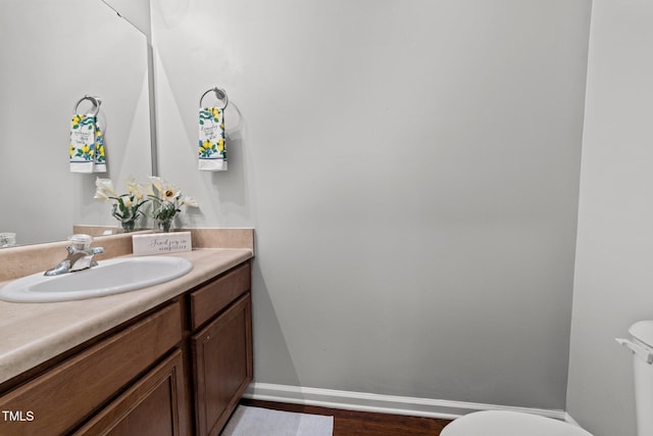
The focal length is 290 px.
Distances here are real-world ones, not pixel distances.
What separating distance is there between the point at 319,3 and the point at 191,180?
1.12 m

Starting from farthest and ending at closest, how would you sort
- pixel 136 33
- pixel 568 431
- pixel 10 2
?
1. pixel 136 33
2. pixel 10 2
3. pixel 568 431

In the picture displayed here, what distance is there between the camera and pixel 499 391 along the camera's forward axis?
1429 mm

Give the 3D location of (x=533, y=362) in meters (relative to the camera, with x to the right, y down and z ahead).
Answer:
(1.00, 0.70, 1.40)

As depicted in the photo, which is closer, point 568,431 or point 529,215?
point 568,431

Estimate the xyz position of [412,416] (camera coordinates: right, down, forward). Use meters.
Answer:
(0.44, 1.00, 1.47)

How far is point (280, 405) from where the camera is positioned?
156cm

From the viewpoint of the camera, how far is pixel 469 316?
1428 mm

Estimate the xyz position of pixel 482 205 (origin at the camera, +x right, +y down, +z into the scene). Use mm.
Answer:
(743, -58, 1386)

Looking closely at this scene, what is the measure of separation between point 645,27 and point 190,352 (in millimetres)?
2001

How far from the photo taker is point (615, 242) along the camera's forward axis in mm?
1138

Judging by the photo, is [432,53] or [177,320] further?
[432,53]

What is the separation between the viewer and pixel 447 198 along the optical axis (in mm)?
1406

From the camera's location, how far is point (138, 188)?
143 cm

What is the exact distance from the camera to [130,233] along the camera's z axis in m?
1.45

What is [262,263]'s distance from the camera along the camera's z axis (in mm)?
1567

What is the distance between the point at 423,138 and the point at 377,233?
0.51 m

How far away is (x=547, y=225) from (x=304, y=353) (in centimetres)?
136

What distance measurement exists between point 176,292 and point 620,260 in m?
1.62

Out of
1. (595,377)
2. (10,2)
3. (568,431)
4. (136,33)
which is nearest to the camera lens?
(568,431)

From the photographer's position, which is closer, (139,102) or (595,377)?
(595,377)

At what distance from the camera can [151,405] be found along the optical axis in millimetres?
834

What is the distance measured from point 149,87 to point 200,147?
0.48 meters
